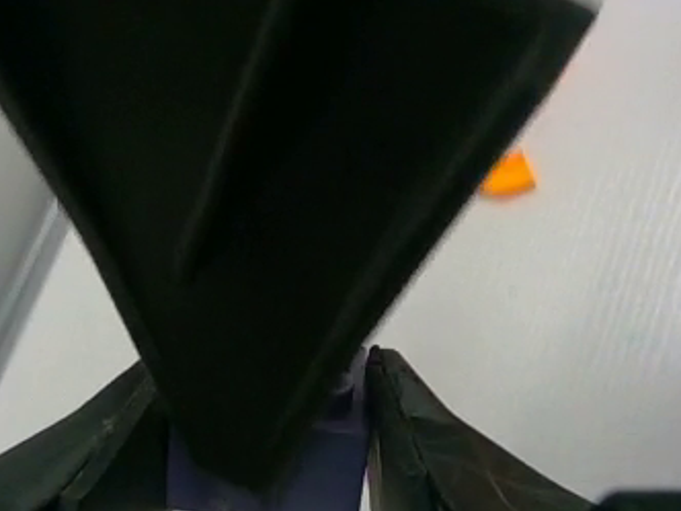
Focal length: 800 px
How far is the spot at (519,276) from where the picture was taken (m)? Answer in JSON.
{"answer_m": 0.373}

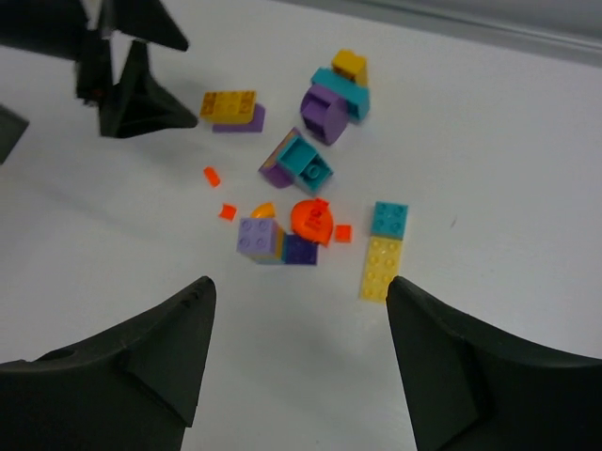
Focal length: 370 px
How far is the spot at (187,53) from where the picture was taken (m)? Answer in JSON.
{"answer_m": 0.499}

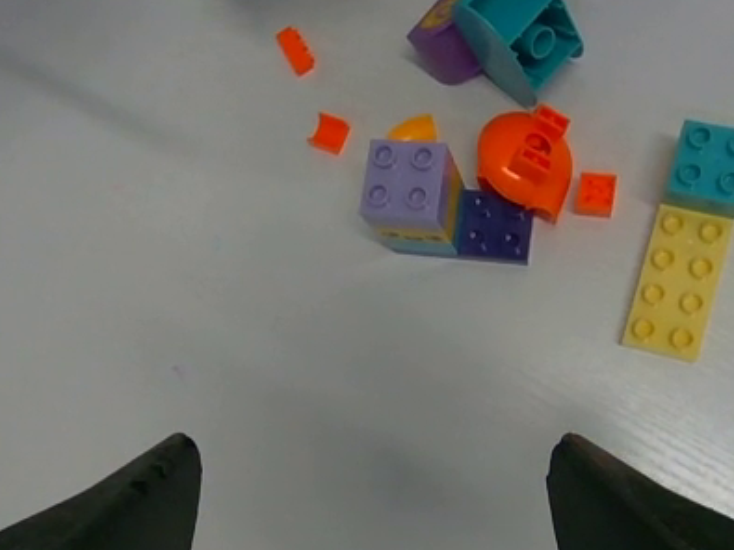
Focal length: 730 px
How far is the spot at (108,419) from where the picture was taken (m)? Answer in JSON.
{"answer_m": 0.380}

